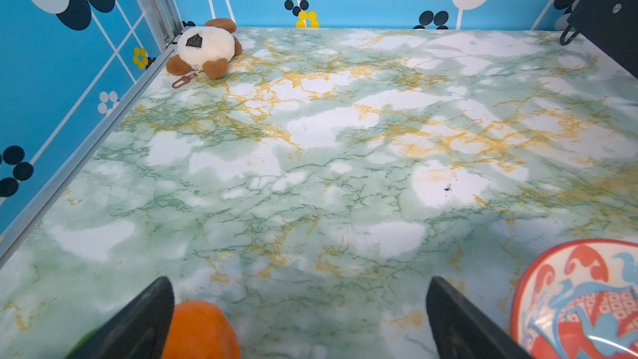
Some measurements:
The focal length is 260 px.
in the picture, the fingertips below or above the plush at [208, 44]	below
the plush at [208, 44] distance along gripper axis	10.5 in
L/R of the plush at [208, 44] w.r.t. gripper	left
